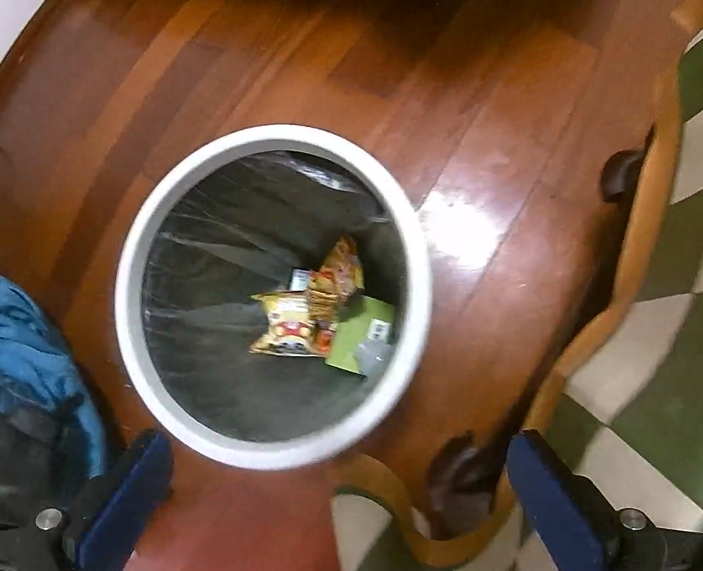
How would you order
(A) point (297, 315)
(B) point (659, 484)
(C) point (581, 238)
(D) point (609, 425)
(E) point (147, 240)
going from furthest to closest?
(C) point (581, 238) → (A) point (297, 315) → (E) point (147, 240) → (D) point (609, 425) → (B) point (659, 484)

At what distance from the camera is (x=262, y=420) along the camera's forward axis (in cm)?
31.4

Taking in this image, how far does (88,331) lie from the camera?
62.7 centimetres

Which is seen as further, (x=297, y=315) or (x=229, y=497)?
(x=229, y=497)

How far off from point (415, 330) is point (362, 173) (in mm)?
105

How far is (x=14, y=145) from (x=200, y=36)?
0.681 metres

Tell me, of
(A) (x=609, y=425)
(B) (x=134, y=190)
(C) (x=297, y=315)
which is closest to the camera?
(A) (x=609, y=425)

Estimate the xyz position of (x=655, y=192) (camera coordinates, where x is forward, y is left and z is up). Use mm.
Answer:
(225, -219, 72)

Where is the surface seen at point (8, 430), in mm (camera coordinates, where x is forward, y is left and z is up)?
(364, 459, -183)

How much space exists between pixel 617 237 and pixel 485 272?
199 mm

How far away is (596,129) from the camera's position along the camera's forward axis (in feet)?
1.573

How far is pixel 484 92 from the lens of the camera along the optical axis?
524mm

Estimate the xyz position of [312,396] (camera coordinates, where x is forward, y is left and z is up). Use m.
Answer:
(0.390, 0.039, -0.111)

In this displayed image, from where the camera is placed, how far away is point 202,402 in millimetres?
302

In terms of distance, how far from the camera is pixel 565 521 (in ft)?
0.227

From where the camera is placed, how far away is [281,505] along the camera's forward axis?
0.505 m

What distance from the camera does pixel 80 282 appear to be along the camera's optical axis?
2.125 feet

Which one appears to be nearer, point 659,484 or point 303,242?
point 659,484

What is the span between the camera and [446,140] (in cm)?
52.8

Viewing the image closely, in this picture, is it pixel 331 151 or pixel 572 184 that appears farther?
pixel 572 184

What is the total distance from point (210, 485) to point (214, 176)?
46.6 centimetres

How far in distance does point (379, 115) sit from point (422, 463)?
485mm

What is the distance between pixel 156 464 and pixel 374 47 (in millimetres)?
658
